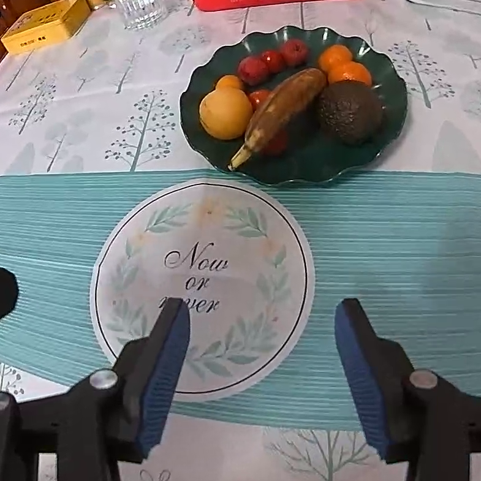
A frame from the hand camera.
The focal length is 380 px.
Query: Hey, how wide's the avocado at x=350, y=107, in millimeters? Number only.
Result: 62
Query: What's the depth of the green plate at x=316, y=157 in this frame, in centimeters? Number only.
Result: 35.5
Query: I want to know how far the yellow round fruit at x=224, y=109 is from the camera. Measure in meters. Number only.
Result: 0.346
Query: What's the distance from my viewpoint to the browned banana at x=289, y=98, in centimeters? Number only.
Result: 31.1
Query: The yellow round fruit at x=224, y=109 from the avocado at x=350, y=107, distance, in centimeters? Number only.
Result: 11.8
